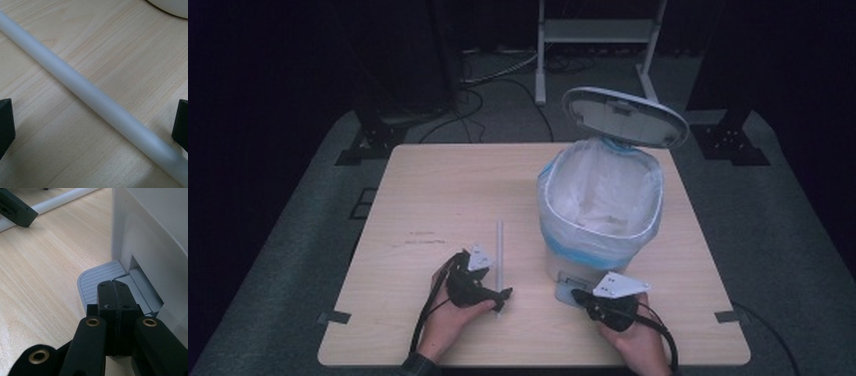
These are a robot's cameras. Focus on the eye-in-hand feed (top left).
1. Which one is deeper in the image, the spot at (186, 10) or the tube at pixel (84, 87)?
The spot at (186, 10)
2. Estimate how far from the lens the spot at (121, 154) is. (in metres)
Approx. 0.096 metres
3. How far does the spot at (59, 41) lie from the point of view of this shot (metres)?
Approx. 0.130 metres
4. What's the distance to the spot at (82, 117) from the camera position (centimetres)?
Approx. 10.4 centimetres
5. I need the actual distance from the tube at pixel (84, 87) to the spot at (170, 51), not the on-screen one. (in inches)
Approx. 2.9 inches
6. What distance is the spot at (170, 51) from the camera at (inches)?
Approx. 5.3 inches
